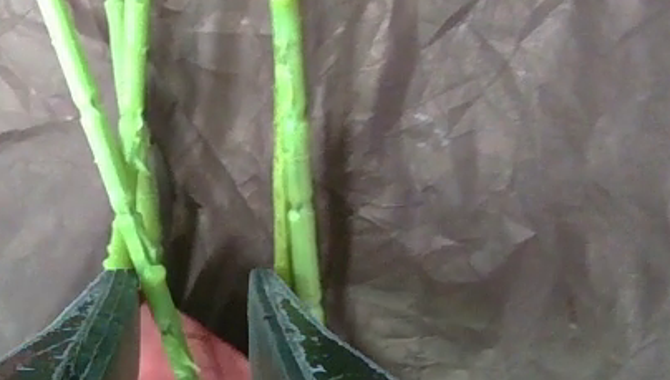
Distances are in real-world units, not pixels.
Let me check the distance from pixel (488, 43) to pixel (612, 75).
Roughly 2.0 centimetres.
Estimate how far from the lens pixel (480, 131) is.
Roughly 13.0 centimetres.
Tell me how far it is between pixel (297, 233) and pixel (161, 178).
roughly 3.2 centimetres
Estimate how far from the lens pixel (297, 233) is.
It's roughly 13.7 centimetres from the lens.
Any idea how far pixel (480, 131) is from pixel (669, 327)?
My estimate is 4.5 centimetres.
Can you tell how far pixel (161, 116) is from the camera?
About 14.4 centimetres.
